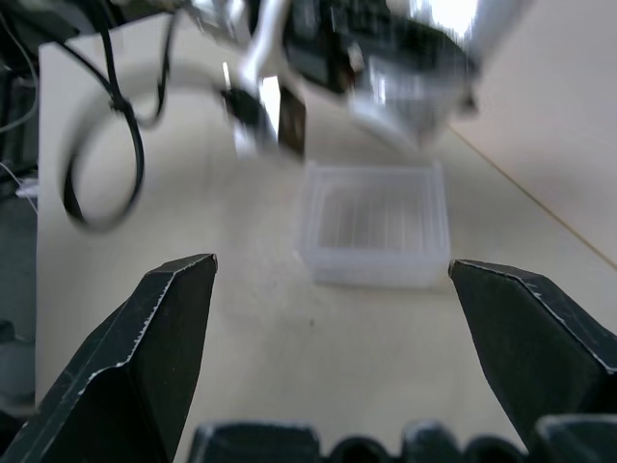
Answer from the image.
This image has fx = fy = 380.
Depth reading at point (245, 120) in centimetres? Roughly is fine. 20 centimetres
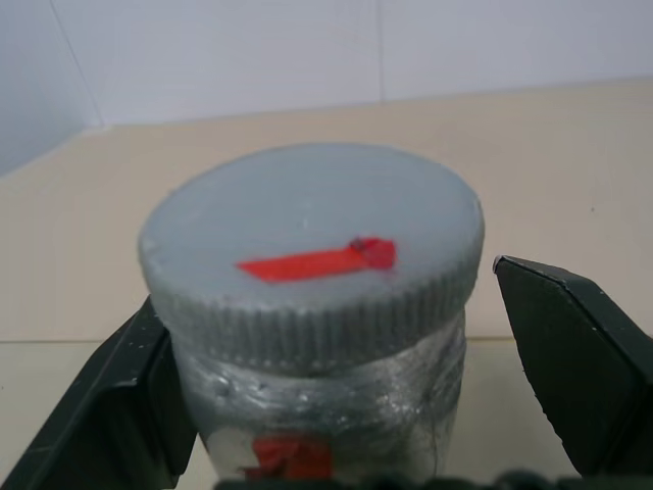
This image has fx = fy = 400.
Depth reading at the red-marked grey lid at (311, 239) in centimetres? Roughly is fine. 6 centimetres
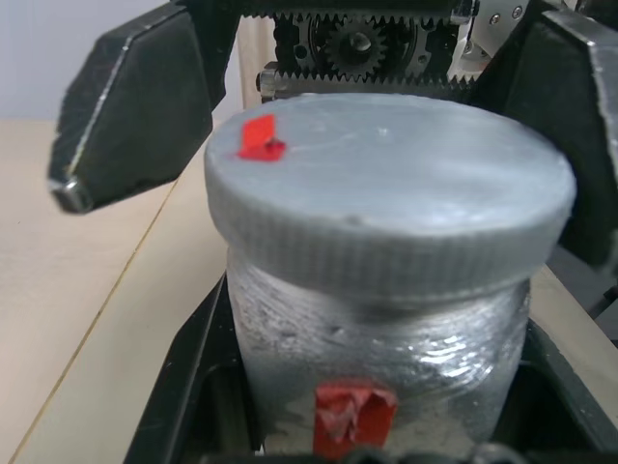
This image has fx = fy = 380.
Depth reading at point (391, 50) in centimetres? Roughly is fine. 10 centimetres
